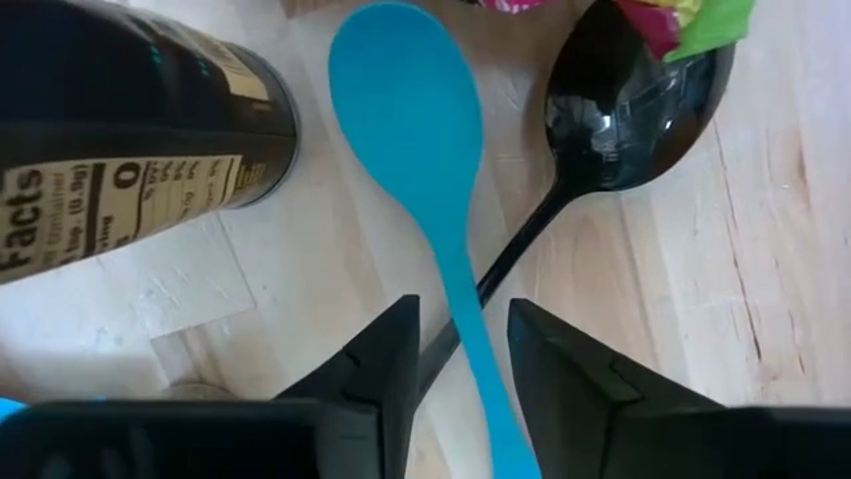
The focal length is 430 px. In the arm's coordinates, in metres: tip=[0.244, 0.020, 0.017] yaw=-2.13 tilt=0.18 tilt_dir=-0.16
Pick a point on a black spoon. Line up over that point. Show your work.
Black spoon: pixel (625, 99)
Going straight down, the gripper lands at: (466, 290)
Error right in the image ~ 0.037 m
Error up in the image ~ 0.054 m
Image right, in the arm's axes = (cos(yaw), sin(yaw)) = (cos(-2.13), sin(-2.13)) = (-0.531, -0.848)
Image up, in the arm's axes = (-sin(yaw), cos(yaw)) = (0.848, -0.531)
Move = error right * image right + error up * image up = 0.037 * (-0.531, -0.848) + 0.054 * (0.848, -0.531) = (0.026, -0.060) m
New position = tip + move = (0.244, 0.020) + (0.026, -0.060) = (0.270, -0.040) m
Length of the move = sqrt(0.026**2 + (-0.060)**2) = 0.065 m
Lined up before the move (within 0.02 m)? 0.065 >= 0.02, so no
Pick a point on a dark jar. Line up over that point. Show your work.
Dark jar: pixel (126, 133)
Going straight down, the gripper lands at: (466, 290)
Error right in the image ~ -0.056 m
Error up in the image ~ 0.043 m
Image right, in the arm's axes = (cos(yaw), sin(yaw)) = (cos(-2.13), sin(-2.13)) = (-0.531, -0.848)
Image up, in the arm's axes = (-sin(yaw), cos(yaw)) = (0.848, -0.531)
Move = error right * image right + error up * image up = -0.056 * (-0.531, -0.848) + 0.043 * (0.848, -0.531) = (0.066, 0.025) m
New position = tip + move = (0.244, 0.020) + (0.066, 0.025) = (0.310, 0.045) m
Length of the move = sqrt(0.066**2 + 0.025**2) = 0.071 m
Lined up before the move (within 0.02 m)? 0.071 >= 0.02, so no
